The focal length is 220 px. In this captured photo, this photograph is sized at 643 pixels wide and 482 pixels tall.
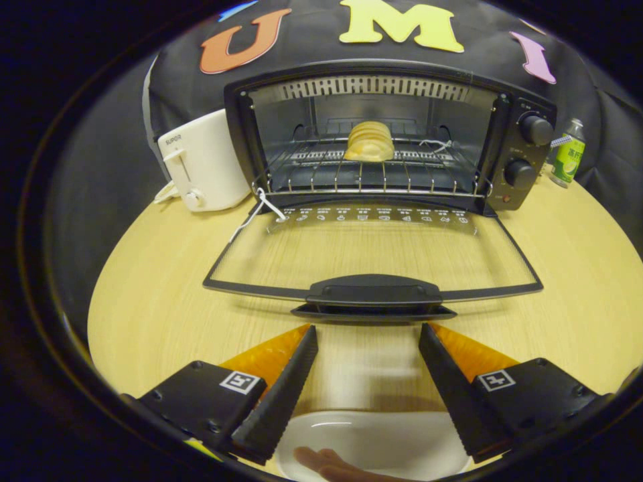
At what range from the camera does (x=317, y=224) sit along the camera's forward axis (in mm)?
237

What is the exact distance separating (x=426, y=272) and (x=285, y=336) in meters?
0.127

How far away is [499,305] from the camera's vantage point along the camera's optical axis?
0.419ft

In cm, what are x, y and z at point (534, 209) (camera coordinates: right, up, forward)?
(30.4, 6.0, 20.4)

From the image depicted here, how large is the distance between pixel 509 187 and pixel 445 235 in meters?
0.098

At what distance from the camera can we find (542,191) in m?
0.236

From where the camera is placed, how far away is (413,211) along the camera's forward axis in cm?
23.2

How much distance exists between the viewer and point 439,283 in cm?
15.8

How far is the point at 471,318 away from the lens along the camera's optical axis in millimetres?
129

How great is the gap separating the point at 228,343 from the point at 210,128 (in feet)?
0.836

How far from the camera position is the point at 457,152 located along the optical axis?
221 millimetres

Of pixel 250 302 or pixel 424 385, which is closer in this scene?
pixel 424 385

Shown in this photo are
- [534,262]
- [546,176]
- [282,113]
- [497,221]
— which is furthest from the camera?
[546,176]

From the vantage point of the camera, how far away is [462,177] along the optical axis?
209 mm

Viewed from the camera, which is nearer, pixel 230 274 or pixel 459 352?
pixel 459 352

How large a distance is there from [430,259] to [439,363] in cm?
11.4

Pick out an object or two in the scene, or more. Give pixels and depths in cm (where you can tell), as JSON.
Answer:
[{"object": "bread", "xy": [370, 142]}, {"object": "door handle", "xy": [374, 293], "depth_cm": 12.1}, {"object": "rack", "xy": [364, 175]}]

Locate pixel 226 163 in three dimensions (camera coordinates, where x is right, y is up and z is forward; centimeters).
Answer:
(-12.4, 11.0, 24.2)
